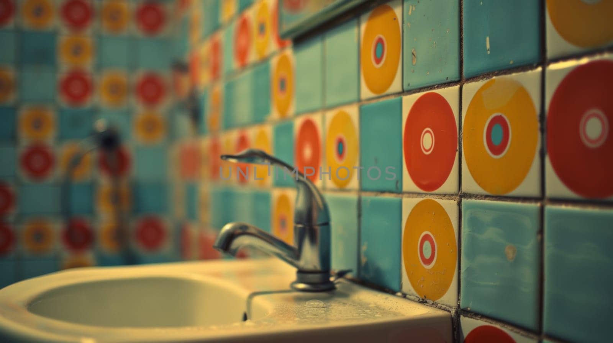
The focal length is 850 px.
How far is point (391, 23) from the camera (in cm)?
83.9
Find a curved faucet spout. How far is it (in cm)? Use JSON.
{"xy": [255, 241], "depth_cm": 85.0}
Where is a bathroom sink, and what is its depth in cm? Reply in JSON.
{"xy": [140, 302], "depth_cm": 94.1}
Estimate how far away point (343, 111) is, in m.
0.926
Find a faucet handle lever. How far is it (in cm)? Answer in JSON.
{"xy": [305, 186], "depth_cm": 86.5}
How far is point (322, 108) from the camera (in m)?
0.977
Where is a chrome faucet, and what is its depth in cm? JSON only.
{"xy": [304, 230], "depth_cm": 86.2}
